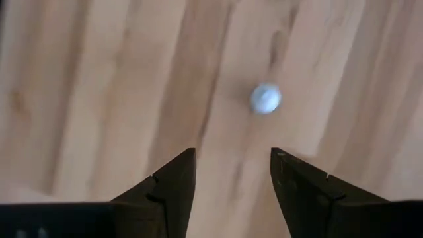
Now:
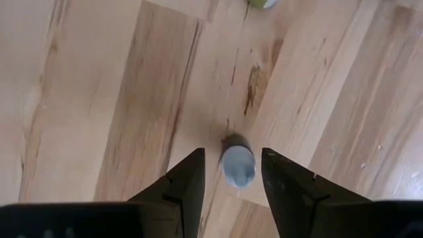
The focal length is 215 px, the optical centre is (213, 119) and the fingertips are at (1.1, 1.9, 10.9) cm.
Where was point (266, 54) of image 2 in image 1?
[285, 19]
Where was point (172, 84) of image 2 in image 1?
[212, 51]
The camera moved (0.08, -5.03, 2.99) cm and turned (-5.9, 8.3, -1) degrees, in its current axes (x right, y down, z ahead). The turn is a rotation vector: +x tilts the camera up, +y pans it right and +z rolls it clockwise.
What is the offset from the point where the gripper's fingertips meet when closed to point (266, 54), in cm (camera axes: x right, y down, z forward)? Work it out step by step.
In image 1: (285, 19)
Lens distortion: small
With the camera's turn undone = (285, 19) rotated by (5.9, -8.3, 1) degrees = (257, -4)
Shift in y = -4 - 54 = -58 px
Pixels from centre = -4 - 119 = -123 px
Depth = (focal length * move down - pixels from centre * move ahead) / shift = (215 * (-5.03) - (-123) * 2.99) / (-58) = (-1081.45 - (-367.77)) / (-58) = -713.68 / (-58) = 12.3 cm
Right of the camera = (x - centre x) * depth / focal length = (266 - 213) * 12.3 / 215 = 3.0 cm
Down from the camera = (y - centre y) * depth / focal length = (54 - 119) * 12.3 / 215 = -3.7 cm
From the fingertips = (right, down, depth) - fingertips = (3.0, -3.7, 12.3) - (1.1, 1.9, 10.9) = (1.9, -5.6, 1.4) cm
Is that point where the fingertips would close? no
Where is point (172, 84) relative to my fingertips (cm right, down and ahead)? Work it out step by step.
In image 1: (212, 51)
Lens distortion: small
With the camera's turn undone = (212, 51) rotated by (5.9, -8.3, 1) degrees = (181, 24)
Shift in y = 24 - 84 = -60 px
Pixels from centre = 24 - 119 = -95 px
Depth = (focal length * move down - pixels from centre * move ahead) / shift = (215 * (-5.03) - (-95) * 2.99) / (-60) = (-1081.45 - (-284.05)) / (-60) = -797.4 / (-60) = 13.3 cm
Right of the camera = (x - centre x) * depth / focal length = (172 - 213) * 13.3 / 215 = -2.5 cm
Down from the camera = (y - centre y) * depth / focal length = (84 - 119) * 13.3 / 215 = -2.2 cm
From the fingertips = (right, down, depth) - fingertips = (-2.5, -2.2, 13.3) - (1.1, 1.9, 10.9) = (-3.6, -4.1, 2.4) cm
Is that point where the fingertips would close? no
